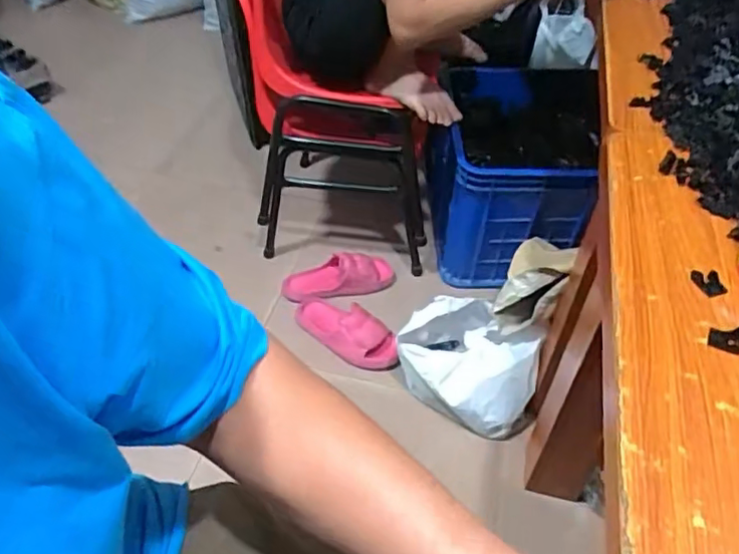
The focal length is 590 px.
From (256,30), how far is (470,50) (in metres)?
0.458

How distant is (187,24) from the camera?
238.3 cm

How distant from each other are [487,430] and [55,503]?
33.68 inches

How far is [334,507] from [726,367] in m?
0.303

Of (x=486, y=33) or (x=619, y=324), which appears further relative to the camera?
(x=486, y=33)

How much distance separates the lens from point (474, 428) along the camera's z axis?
1.019m

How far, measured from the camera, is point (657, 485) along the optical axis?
371 mm

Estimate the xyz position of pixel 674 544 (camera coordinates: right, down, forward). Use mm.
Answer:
(173, 152, 347)

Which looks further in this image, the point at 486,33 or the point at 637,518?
the point at 486,33

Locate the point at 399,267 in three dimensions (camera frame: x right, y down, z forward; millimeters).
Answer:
(67, -22, 1374)

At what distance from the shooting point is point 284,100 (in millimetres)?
1113

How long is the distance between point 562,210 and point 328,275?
485 mm

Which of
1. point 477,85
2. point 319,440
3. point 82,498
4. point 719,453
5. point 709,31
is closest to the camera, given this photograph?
point 82,498

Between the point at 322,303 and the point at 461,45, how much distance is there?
62.4cm

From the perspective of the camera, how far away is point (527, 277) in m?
0.968

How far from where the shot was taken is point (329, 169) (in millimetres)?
1572

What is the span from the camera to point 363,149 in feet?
3.759

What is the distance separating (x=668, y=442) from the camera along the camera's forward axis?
0.391 metres

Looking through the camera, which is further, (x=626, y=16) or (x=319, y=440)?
(x=626, y=16)

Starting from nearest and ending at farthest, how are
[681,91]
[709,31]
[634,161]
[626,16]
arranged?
[634,161] → [681,91] → [709,31] → [626,16]

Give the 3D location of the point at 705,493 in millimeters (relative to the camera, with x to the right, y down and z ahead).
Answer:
(201, 130, 368)

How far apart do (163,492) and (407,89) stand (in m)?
0.808

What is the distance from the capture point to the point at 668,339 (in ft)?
1.479
